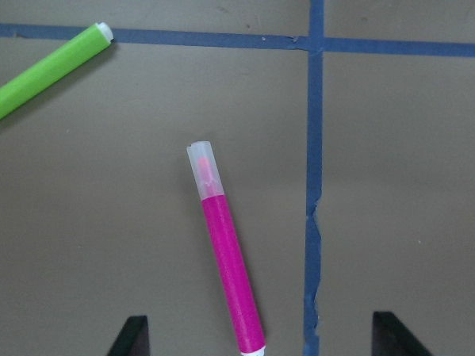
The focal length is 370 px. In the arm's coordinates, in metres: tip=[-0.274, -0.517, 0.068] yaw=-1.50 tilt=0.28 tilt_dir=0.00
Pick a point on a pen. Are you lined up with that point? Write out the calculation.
Pen: pixel (231, 269)
Going straight down, the gripper lands at: (249, 305)
Offset right in the image ≈ -0.010 m
Offset up in the image ≈ 0.020 m
Image right, in the arm's axes = (cos(yaw), sin(yaw)) = (cos(-1.50), sin(-1.50)) = (0.071, -0.997)
Image up, in the arm's axes = (-sin(yaw), cos(yaw)) = (0.997, 0.071)
Move = offset right × image right + offset up × image up = -0.010 × (0.071, -0.997) + 0.020 × (0.997, 0.071) = (0.019, 0.011) m
Goal = tip + move = (-0.274, -0.517) + (0.019, 0.011) = (-0.255, -0.506) m
Distance to move = √(0.019² + 0.011²) = 0.022 m
Lined up (within 0.02 m)? 0.022 ≥ 0.02, so no
